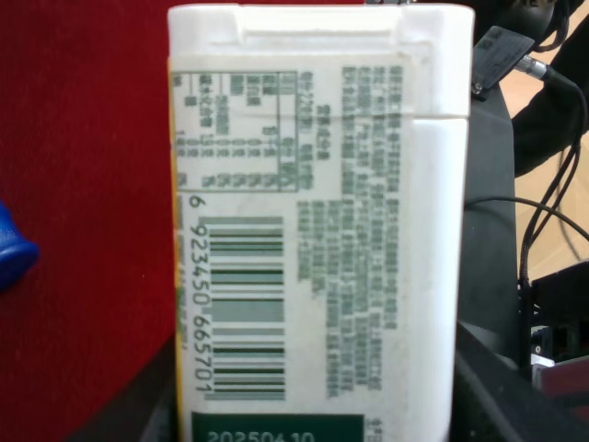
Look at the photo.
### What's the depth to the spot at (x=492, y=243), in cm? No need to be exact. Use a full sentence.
Looking through the camera, the spot at (x=492, y=243) is about 49 cm away.

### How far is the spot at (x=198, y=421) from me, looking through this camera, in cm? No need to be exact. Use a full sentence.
The scene depth at the spot at (x=198, y=421) is 9 cm.

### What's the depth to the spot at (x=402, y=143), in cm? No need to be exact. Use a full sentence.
The range from the camera to the spot at (x=402, y=143) is 8 cm.

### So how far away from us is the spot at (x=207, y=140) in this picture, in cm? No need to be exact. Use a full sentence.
The spot at (x=207, y=140) sits 9 cm from the camera.

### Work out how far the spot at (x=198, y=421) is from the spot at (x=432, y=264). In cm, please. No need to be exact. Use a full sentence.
The distance of the spot at (x=198, y=421) from the spot at (x=432, y=264) is about 5 cm.

